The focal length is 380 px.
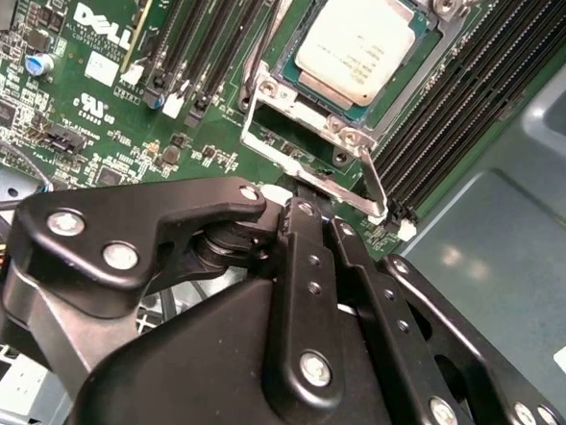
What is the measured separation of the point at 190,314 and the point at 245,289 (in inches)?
0.62

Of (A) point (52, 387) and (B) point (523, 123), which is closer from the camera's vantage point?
(A) point (52, 387)

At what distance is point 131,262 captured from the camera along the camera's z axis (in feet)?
0.227

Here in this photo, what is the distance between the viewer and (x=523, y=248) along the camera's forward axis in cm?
15.8

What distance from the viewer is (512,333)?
0.476 ft

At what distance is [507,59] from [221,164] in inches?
5.78

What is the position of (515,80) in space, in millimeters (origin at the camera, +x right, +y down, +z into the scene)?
(111, -63, 181)

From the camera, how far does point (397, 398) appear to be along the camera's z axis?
2.79 inches

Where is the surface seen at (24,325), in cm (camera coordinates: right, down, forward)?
(-5.0, 2.2, 7.3)

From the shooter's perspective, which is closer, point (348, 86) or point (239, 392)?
point (239, 392)

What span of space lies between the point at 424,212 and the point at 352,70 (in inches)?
3.65

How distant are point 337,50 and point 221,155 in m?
0.077

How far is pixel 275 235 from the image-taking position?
0.379 ft

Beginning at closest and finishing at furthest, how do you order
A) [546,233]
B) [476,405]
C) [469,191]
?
[476,405], [546,233], [469,191]

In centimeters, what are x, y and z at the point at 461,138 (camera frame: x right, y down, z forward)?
(9.1, -3.8, 19.4)

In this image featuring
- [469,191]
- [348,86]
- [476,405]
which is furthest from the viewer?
[469,191]

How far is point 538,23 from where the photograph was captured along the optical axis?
169 millimetres

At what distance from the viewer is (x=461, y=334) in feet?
0.334

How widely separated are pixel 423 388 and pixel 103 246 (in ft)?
0.211

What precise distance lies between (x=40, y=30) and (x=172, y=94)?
6.6 cm

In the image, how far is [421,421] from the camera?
6.4 cm

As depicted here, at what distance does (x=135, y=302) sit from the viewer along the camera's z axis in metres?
0.070

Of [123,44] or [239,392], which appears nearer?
[239,392]
